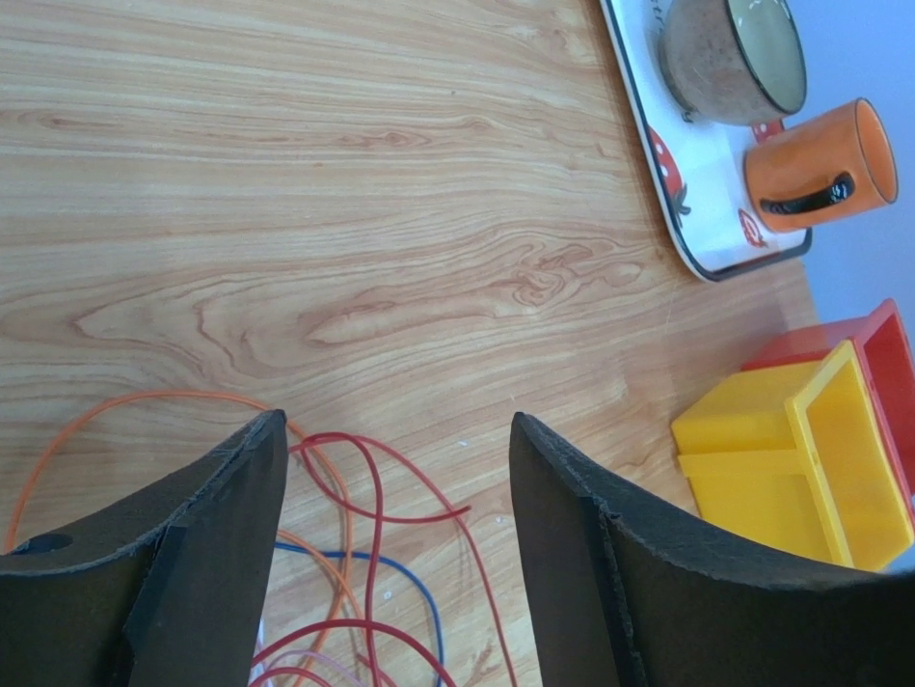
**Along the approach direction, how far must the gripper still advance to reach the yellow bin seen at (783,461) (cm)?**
roughly 9.2 cm

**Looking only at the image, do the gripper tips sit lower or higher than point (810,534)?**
higher

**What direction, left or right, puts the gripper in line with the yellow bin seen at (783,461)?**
right

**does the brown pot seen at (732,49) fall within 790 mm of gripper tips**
yes

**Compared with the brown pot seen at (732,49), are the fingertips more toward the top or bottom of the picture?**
bottom

